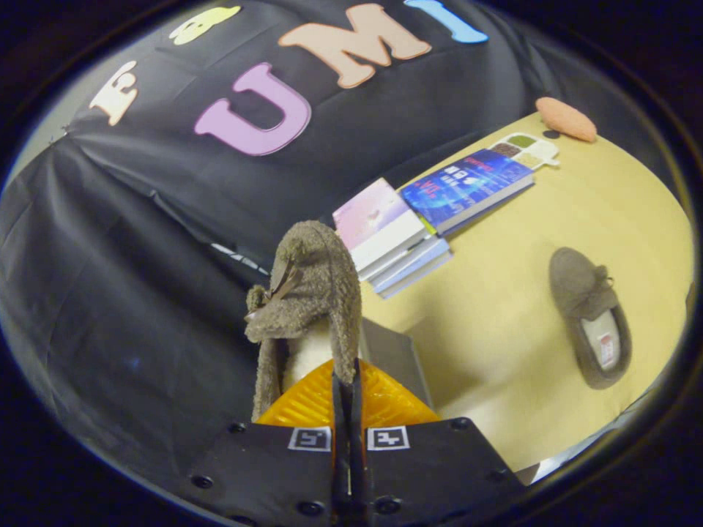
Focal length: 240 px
Where in the image do you see the yellow wooden table, and how far from the camera (in inches)? Answer: (504, 344), 11.3 inches
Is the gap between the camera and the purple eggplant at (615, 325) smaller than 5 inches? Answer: no purple eggplant visible
need distance the spot at (234, 327) to the spot at (356, 249)
Report lengths in inches. Digits only. Answer: 21.3
